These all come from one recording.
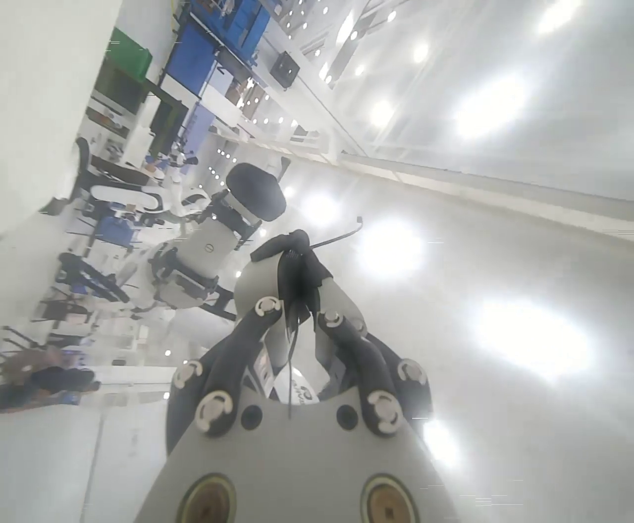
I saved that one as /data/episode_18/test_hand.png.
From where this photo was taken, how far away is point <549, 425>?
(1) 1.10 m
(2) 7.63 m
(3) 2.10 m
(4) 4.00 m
(3)
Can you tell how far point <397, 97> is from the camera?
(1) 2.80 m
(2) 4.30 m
(2)
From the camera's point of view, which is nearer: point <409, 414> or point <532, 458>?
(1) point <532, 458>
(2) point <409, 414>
(2)
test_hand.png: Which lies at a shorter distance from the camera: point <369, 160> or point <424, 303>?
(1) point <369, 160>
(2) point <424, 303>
(2)
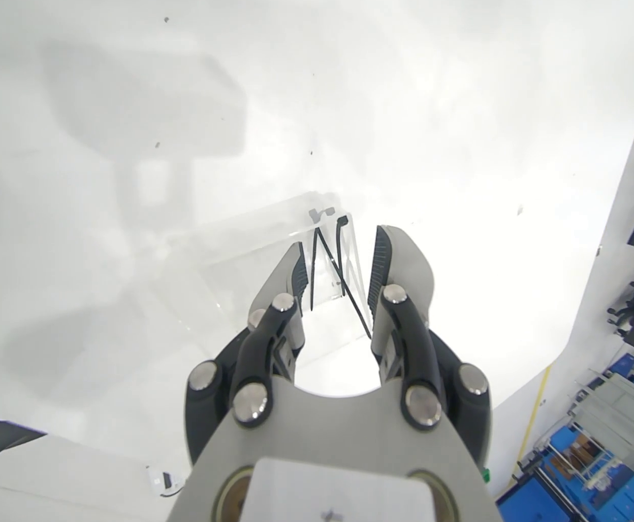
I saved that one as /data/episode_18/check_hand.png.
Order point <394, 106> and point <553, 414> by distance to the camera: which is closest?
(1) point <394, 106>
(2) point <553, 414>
(1)
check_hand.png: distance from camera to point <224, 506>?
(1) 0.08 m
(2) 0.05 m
(2)
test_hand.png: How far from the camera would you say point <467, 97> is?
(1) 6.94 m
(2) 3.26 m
(2)
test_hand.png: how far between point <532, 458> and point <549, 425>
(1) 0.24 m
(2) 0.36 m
(2)
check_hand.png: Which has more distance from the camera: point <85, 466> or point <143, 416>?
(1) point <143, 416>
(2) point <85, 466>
(2)
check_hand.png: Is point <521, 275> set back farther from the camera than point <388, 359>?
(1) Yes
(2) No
(1)
